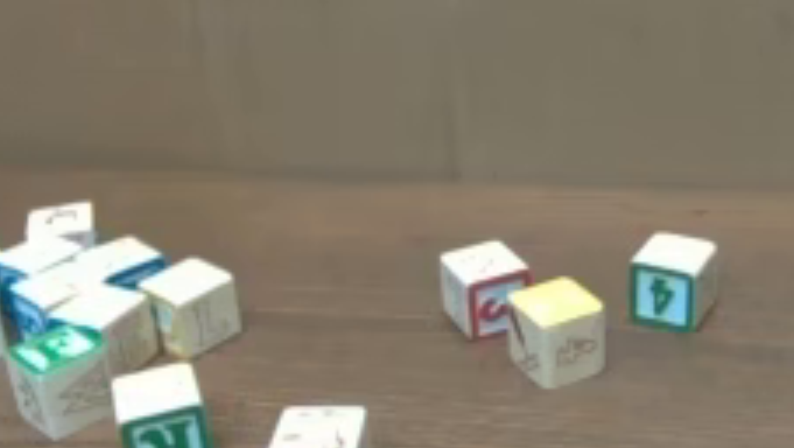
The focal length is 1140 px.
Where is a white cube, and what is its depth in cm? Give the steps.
Pixel: (194, 292)
Edges: (182, 264), (209, 347)
Size in pixels = √((209 − 182)² + (347 − 264)²) = 87 px
Real size ≈ 3.8 cm
Depth = focal length × real size / size in pixels = 1140 × 3.8 / 87 = 49.8 cm
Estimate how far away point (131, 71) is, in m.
0.67
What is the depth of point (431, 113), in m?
0.64
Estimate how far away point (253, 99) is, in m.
0.66
